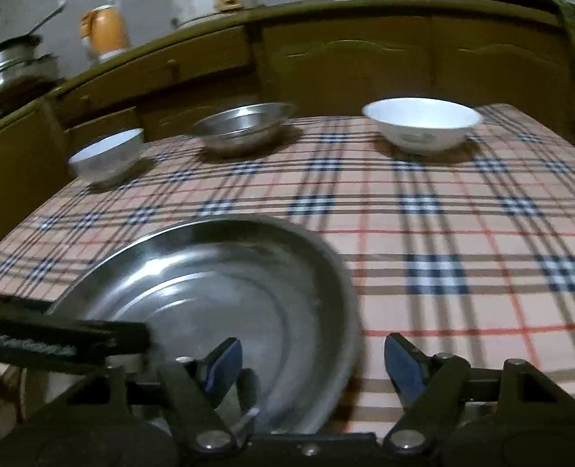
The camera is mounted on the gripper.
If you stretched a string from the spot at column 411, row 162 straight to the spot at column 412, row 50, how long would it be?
15.5 in
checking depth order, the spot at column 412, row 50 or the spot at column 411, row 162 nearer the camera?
The spot at column 411, row 162
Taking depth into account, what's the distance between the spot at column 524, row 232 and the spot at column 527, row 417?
8.8 in
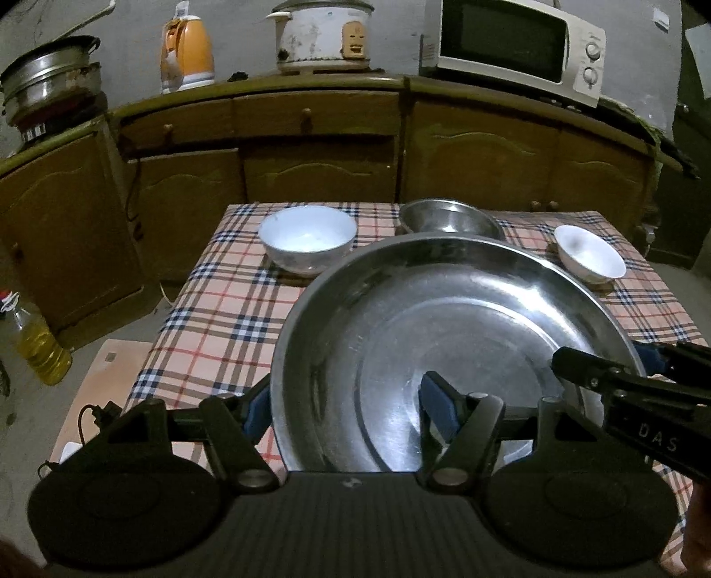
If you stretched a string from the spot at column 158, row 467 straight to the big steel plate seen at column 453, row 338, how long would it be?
6.7 in
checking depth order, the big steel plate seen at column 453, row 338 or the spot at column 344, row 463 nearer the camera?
The spot at column 344, row 463
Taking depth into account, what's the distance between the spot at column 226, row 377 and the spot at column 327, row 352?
8.0 in
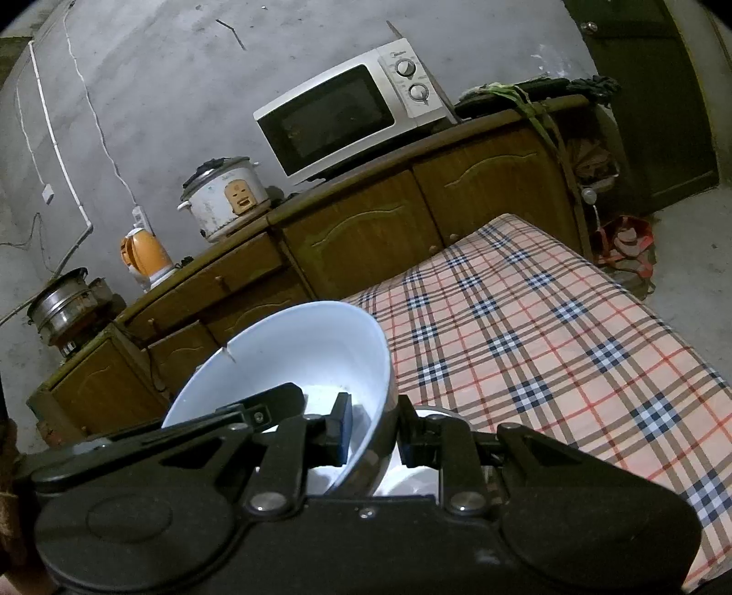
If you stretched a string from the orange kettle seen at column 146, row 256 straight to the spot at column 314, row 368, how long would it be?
46.1 in
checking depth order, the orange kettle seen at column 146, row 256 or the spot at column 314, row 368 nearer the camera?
The spot at column 314, row 368
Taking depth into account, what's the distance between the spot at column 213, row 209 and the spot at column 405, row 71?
27.2 in
